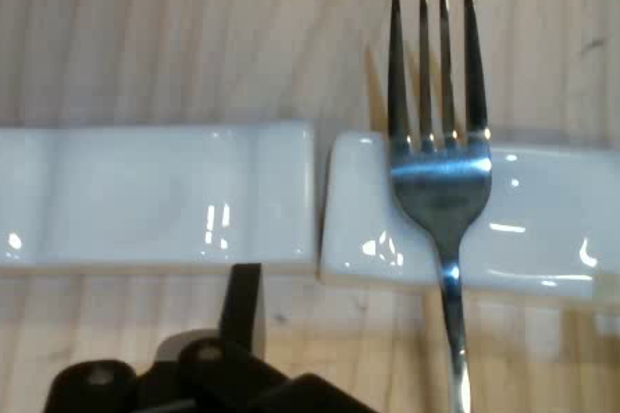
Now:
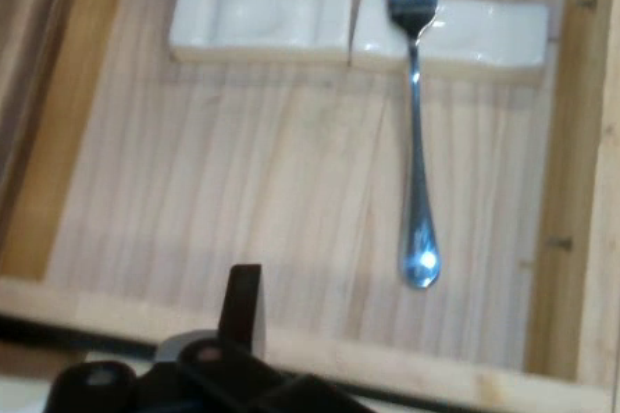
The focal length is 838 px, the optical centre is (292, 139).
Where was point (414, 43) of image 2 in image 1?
[451, 252]
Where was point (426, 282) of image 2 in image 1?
out of view
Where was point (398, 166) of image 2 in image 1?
out of view
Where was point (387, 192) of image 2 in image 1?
out of view
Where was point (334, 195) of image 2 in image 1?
out of view
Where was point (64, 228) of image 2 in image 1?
out of view
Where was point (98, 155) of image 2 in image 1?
out of view
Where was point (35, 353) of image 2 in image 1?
out of view
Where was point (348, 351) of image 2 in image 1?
out of view
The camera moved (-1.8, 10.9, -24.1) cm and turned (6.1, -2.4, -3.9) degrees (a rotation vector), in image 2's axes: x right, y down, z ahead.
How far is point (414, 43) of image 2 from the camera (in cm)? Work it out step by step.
Same point in image 1: (451, 252)
Lens distortion: small
Without the rotation = (451, 252) rotated by (-6.1, 2.4, 3.9) degrees = (480, 358)
Parallax in y = 358 - 43 = 315 px
Pixels from centre = 358 - 139 = 219 px
Depth = (focal length · move down - pixels from centre · move ahead) / parallax = (838 · 10.9 - 219 · (-24.1)) / 315 = (9134.2 - (-5277.9)) / 315 = 14412.1 / 315 = 45.8 cm
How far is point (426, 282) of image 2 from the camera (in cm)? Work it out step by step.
Same point in image 1: out of view, so can't triangulate
Depth ≈ 43.6 cm
